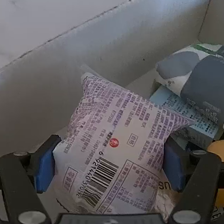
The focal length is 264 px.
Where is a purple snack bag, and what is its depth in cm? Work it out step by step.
Pixel: (115, 152)
Edge pixels: (65, 135), (161, 178)
Apparent size = √((161 - 65)² + (178 - 135)²) = 105 px
Actual size ≈ 5.3 cm
Depth = focal length × actual size / apparent size = 264 × 5.3 / 105 = 13.3 cm
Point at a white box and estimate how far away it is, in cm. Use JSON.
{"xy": [98, 26], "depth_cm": 18.6}
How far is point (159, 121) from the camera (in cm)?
13.8
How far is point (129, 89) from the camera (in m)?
0.275
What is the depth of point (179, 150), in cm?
11.3
